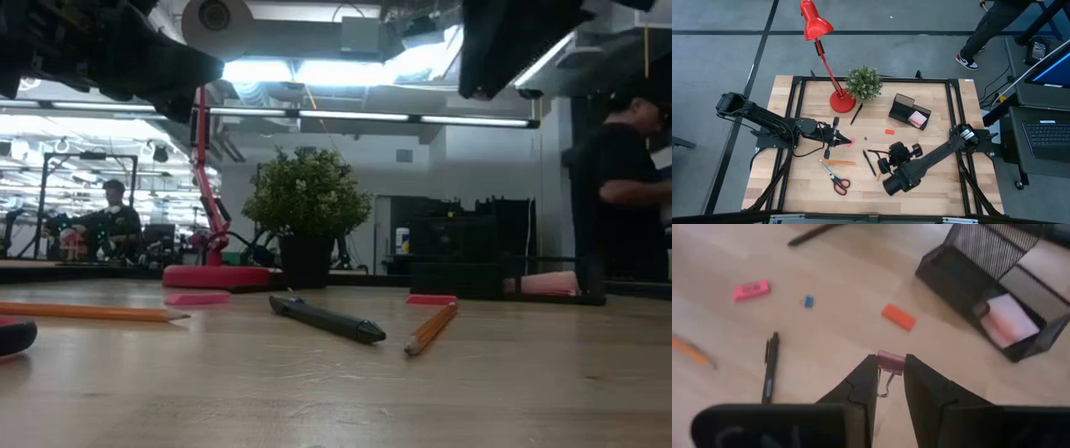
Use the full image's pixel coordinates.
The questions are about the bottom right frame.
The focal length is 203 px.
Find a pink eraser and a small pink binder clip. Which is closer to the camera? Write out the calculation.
Pink eraser: at (751, 289), depth ~ 29.3 cm
Small pink binder clip: at (890, 362), depth ~ 10.4 cm
Depths: 10.4 < 29.3
Answer: small pink binder clip
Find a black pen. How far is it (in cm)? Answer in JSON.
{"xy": [769, 373], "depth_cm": 24.7}
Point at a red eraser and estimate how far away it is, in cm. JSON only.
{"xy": [898, 316], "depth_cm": 30.3}
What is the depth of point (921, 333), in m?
0.30
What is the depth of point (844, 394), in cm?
6.5
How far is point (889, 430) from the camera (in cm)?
24.0
